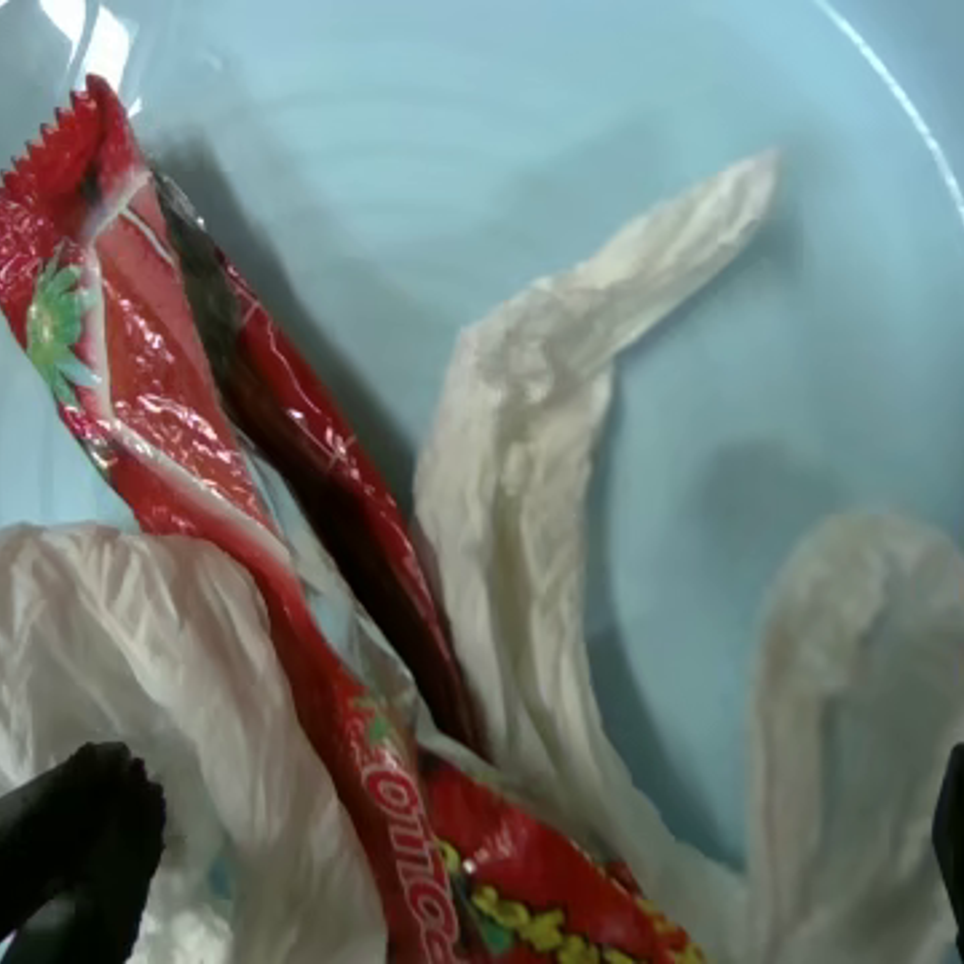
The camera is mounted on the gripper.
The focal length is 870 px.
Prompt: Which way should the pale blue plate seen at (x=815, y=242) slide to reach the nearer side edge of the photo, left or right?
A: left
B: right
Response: B: right

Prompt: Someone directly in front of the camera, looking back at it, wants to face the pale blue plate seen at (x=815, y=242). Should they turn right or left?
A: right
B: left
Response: B: left

